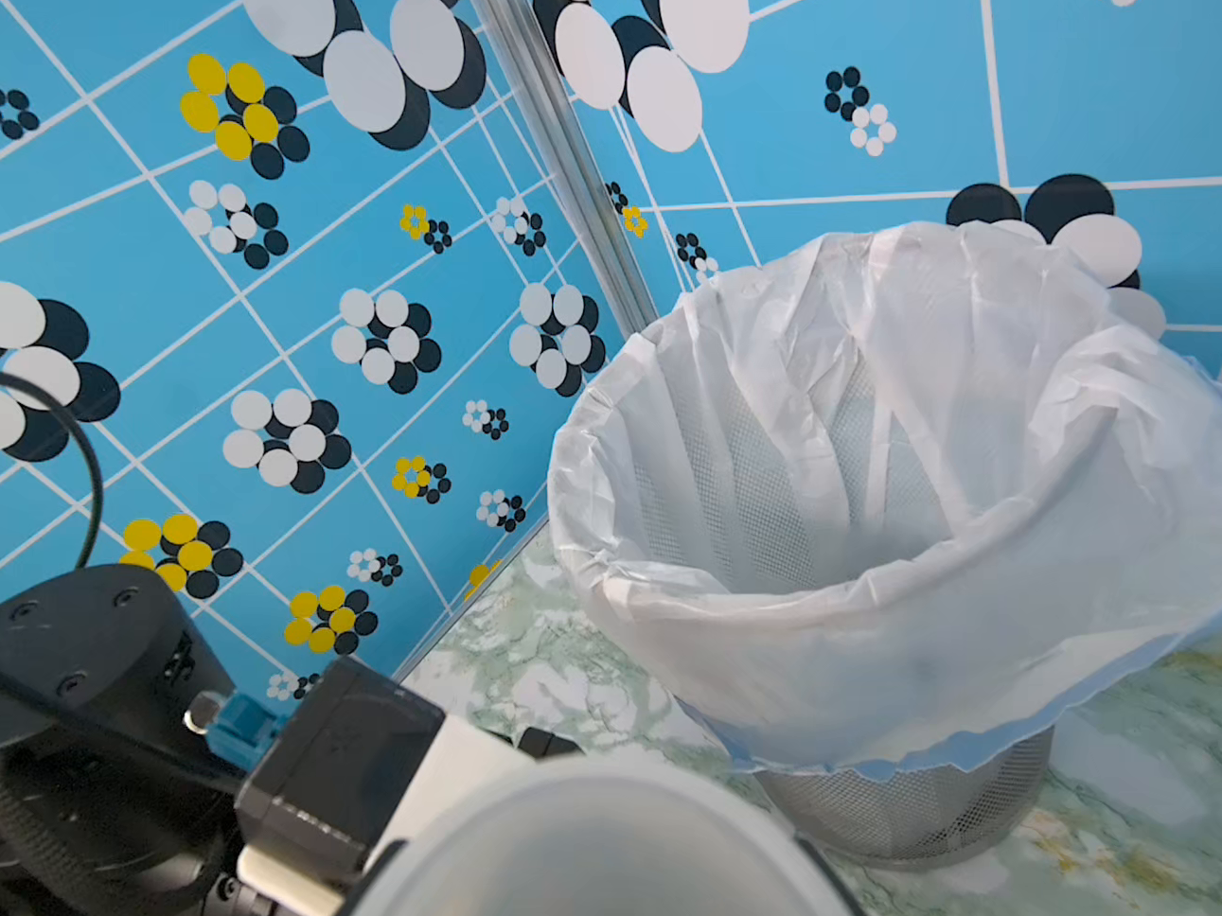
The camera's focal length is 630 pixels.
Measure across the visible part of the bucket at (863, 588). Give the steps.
Actual size: about 25.2 cm
Edge pixels: (717, 276), (1097, 693)
Size in the image = sqrt((1097 - 717)^2 + (693 - 276)^2) = 564 px
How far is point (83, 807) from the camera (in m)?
0.161
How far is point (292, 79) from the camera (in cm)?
55.5
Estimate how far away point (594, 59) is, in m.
0.627
